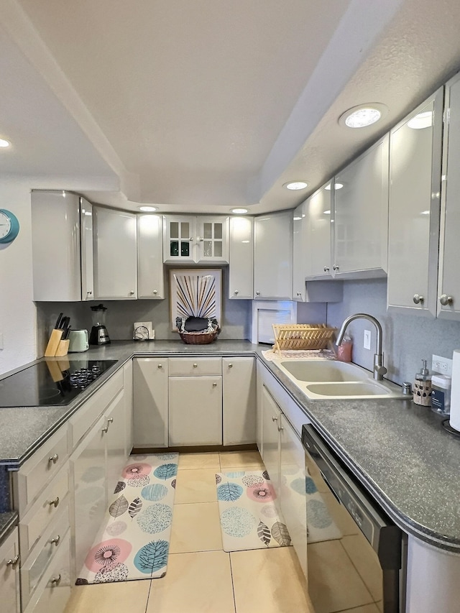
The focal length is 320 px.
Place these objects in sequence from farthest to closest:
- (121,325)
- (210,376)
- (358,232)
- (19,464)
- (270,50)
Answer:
(121,325), (210,376), (358,232), (270,50), (19,464)

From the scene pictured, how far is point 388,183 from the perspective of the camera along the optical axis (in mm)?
1326

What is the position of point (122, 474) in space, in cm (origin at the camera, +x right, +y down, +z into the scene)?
(-82, 128, 243)

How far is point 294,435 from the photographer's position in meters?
1.58

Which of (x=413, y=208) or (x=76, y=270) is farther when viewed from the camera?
(x=76, y=270)

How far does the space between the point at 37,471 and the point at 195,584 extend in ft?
3.29

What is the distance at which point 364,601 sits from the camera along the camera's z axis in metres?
0.88

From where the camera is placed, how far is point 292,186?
7.14 ft

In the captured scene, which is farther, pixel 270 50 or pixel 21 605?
pixel 270 50

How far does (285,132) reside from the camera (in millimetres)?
1855

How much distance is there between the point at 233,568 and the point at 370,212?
1.89m

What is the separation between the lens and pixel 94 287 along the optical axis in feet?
8.86

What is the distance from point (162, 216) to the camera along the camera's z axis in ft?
9.64

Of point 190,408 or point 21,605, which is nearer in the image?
point 21,605

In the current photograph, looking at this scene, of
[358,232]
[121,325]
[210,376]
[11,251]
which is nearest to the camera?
[358,232]

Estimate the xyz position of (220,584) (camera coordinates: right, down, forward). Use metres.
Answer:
(-0.05, 1.34, 1.54)

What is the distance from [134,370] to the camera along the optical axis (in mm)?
2693

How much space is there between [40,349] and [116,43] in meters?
2.01

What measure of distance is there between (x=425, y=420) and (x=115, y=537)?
176 centimetres

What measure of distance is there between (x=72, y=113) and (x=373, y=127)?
1340 mm

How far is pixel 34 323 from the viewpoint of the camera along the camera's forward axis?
230 centimetres

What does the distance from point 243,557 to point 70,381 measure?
1.33 metres

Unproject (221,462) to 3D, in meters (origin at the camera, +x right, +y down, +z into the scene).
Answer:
(-0.07, 1.28, 2.62)
